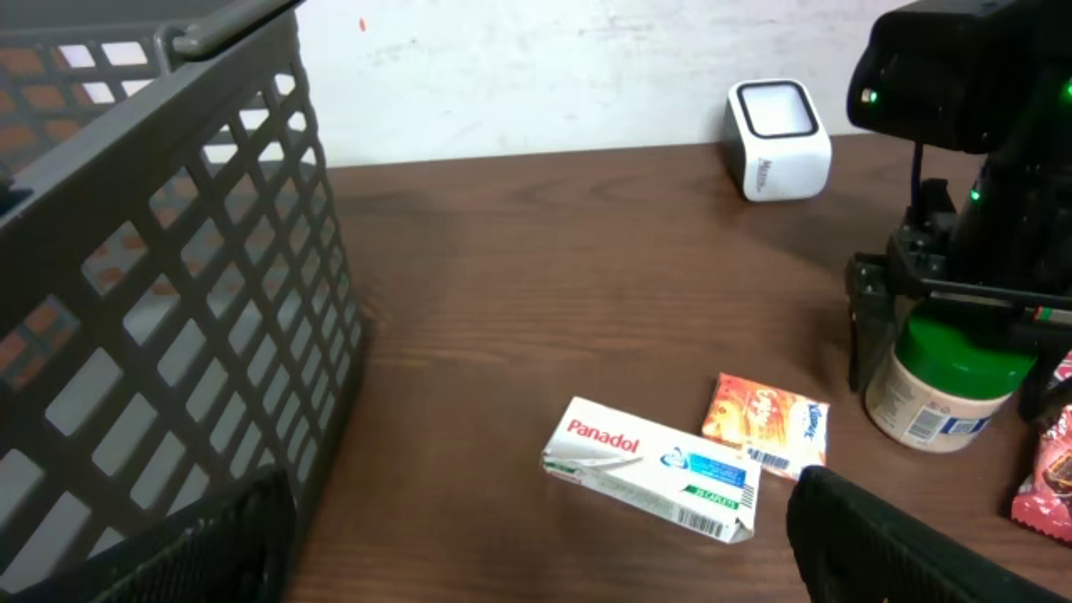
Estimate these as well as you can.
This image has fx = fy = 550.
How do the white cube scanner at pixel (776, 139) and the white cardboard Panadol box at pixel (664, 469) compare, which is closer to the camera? Of the white cardboard Panadol box at pixel (664, 469) and the white cube scanner at pixel (776, 139), the one nearer the lens is the white cardboard Panadol box.
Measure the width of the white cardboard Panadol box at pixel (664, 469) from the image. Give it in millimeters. The breadth of the white cardboard Panadol box at pixel (664, 469) is about 52 mm.
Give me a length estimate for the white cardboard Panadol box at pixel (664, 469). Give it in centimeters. The span of the white cardboard Panadol box at pixel (664, 469) along its longest direction is 12.6 cm.
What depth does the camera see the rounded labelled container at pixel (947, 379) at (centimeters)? The rounded labelled container at pixel (947, 379) sits 31.0 cm from the camera.
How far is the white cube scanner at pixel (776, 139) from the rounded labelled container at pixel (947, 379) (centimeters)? The white cube scanner at pixel (776, 139) and the rounded labelled container at pixel (947, 379) sit about 30.7 cm from each other.
